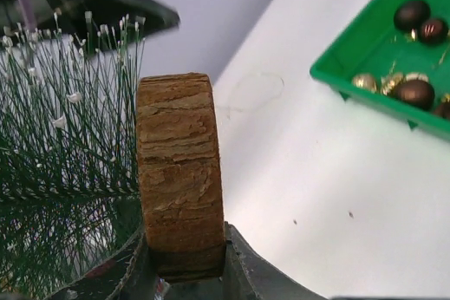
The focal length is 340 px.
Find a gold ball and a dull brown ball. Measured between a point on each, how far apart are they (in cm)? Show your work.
Gold ball: pixel (362, 81), depth ~ 50.2 cm
Dull brown ball: pixel (417, 94), depth ~ 42.2 cm
Offset in the image plane ~ 5.1 cm
Depth offset = 50.2 - 42.2 = 8.0 cm
Distance = sqrt(offset in the image plane**2 + depth offset**2) = sqrt(5.1**2 + 8.0**2) = 9.5 cm
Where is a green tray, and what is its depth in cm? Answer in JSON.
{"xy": [367, 47], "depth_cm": 55.4}
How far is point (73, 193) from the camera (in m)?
0.175
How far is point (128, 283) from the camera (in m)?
0.083
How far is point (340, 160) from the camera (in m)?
0.503
